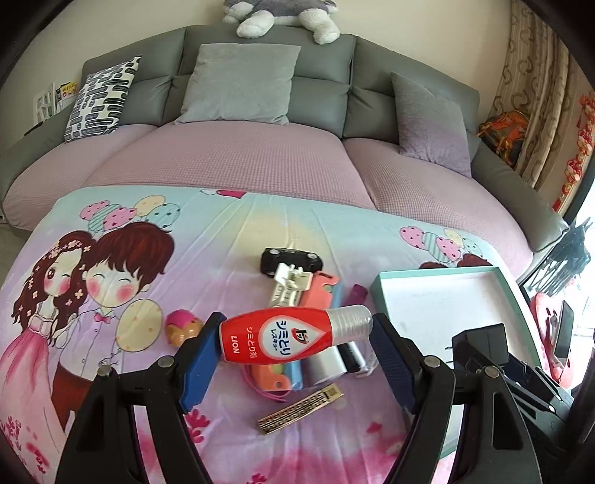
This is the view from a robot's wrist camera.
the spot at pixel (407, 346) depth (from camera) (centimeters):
7.7
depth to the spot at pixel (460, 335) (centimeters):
14.0
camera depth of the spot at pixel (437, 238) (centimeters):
38.2
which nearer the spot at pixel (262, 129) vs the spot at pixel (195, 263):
spot at pixel (195, 263)
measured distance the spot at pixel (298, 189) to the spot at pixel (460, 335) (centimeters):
37.5
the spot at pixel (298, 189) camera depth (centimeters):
43.5
